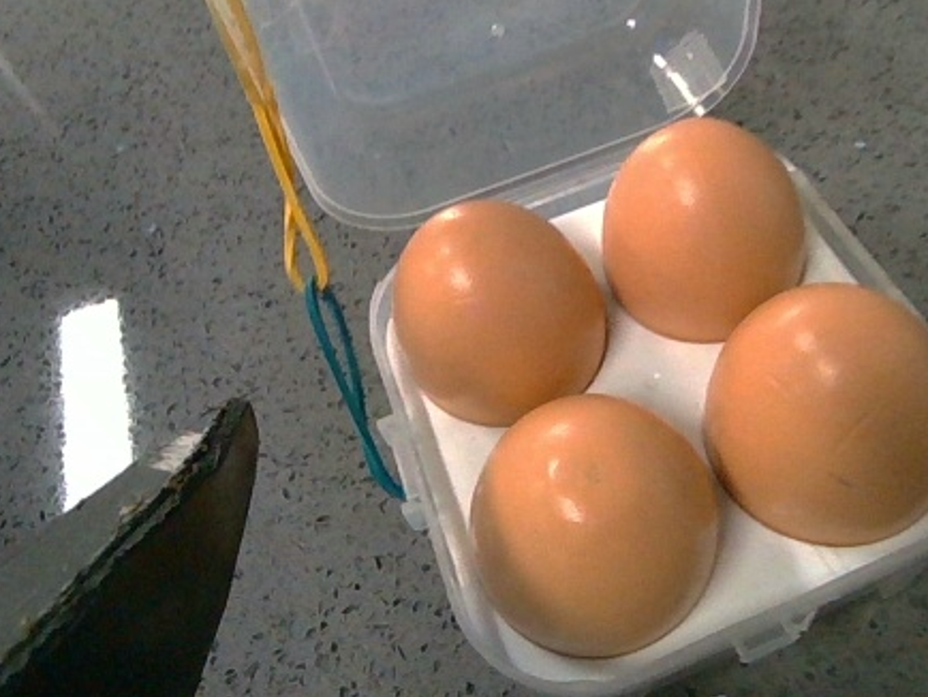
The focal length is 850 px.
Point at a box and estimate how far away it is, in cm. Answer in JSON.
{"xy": [839, 584], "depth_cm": 14.1}
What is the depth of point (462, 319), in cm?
15.8
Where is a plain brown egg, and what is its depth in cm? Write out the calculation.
Location: (593, 520)
Opposite edges: (537, 644), (654, 411)
Size in pixels = √((654 - 537)² + (644 - 411)²) = 261 px
True size ≈ 4.2 cm
Depth = focal length · true size / size in pixels = 850 · 4.2 / 261 = 13.7 cm
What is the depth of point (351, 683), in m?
0.171
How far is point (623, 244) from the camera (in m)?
0.175
